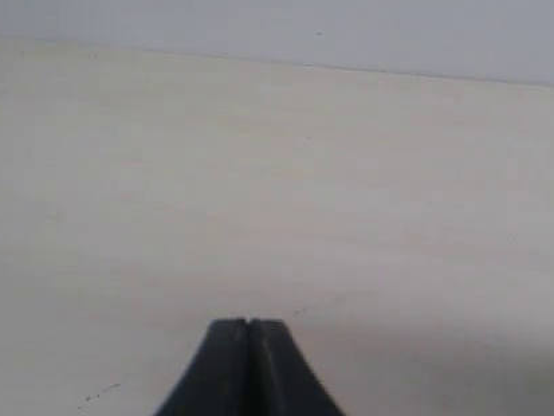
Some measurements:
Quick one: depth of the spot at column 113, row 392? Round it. 0.33 m.
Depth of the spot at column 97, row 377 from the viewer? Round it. 0.34 m.
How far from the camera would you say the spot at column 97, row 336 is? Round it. 0.36 m.
